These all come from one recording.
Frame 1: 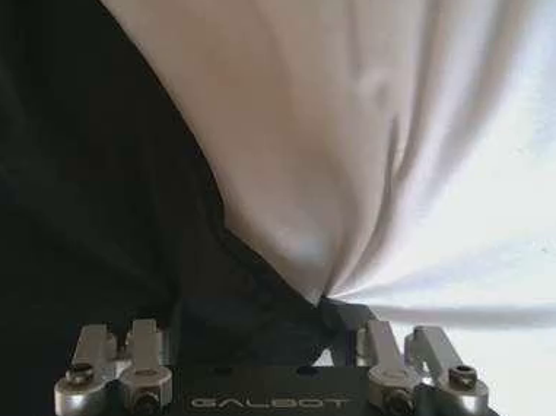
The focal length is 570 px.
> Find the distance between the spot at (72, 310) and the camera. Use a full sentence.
The spot at (72, 310) sits 9.2 inches from the camera.
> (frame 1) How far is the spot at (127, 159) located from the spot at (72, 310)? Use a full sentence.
The actual distance between the spot at (127, 159) and the spot at (72, 310) is close to 2.7 inches.
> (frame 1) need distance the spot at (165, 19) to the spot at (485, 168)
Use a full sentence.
Measured in 3D, the distance from the spot at (165, 19) to the spot at (485, 168) is 5.1 inches.
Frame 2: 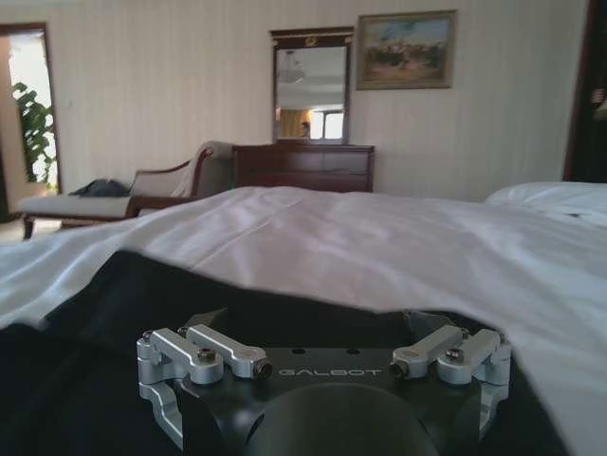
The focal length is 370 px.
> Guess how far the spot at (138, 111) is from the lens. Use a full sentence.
As far as I can tell, the spot at (138, 111) is 145.3 inches from the camera.
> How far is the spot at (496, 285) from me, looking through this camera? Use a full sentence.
The spot at (496, 285) lies at roughly 16.3 inches from the camera.
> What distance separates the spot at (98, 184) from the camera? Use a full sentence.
The depth of the spot at (98, 184) is 138.2 inches.
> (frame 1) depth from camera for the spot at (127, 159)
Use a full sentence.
The camera's distance to the spot at (127, 159) comes out to 8.7 inches.
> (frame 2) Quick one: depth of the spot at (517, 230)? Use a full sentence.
Relative to the camera, the spot at (517, 230) sits at a depth of 25.0 inches.
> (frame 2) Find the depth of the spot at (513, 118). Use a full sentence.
The estimated depth of the spot at (513, 118) from the camera is 122.0 inches.
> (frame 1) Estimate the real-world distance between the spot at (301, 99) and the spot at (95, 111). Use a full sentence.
The estimated distance from the spot at (95, 111) to the spot at (301, 99) is 3.2 inches.
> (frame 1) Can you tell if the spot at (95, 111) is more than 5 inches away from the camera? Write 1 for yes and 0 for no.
1
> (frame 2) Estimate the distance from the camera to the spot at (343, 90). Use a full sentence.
As far as I can tell, the spot at (343, 90) is 128.9 inches from the camera.
